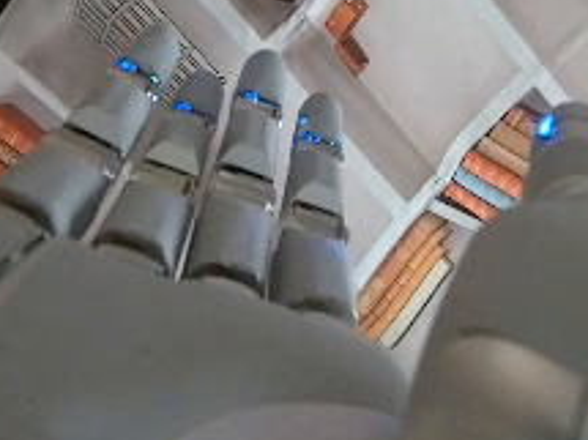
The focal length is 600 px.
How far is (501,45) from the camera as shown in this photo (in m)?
0.575

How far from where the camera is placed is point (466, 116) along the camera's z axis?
591 millimetres

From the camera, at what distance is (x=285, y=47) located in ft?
1.735

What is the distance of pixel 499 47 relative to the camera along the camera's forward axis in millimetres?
576

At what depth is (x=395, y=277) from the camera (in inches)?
23.51

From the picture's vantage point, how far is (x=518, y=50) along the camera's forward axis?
1.899ft

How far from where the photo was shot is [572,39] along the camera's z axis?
0.578 m

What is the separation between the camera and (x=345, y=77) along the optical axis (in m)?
0.548
